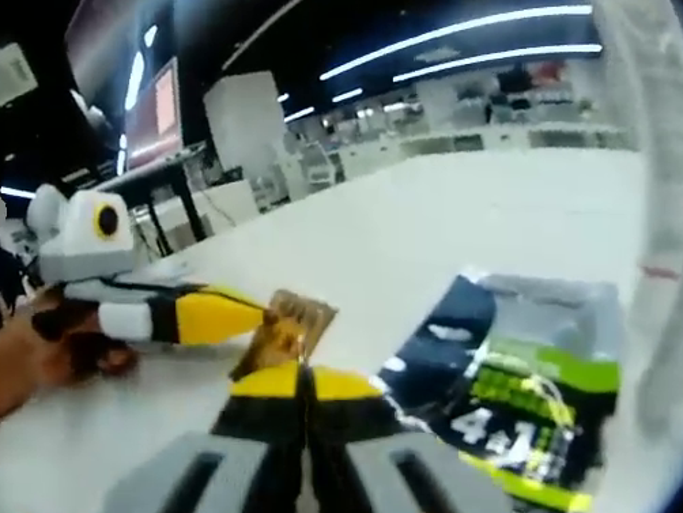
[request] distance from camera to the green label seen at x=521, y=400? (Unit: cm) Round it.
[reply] About 9 cm.
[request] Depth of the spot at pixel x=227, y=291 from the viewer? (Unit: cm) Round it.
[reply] Roughly 17 cm.
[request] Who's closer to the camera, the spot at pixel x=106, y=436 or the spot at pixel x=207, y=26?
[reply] The spot at pixel x=106, y=436 sits closer.
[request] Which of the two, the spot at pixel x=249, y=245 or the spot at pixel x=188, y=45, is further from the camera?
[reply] The spot at pixel x=188, y=45 is the more distant one.
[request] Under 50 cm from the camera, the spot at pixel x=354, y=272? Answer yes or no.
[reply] yes
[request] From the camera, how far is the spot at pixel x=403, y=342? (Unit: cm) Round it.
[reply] The spot at pixel x=403, y=342 sits about 15 cm away.
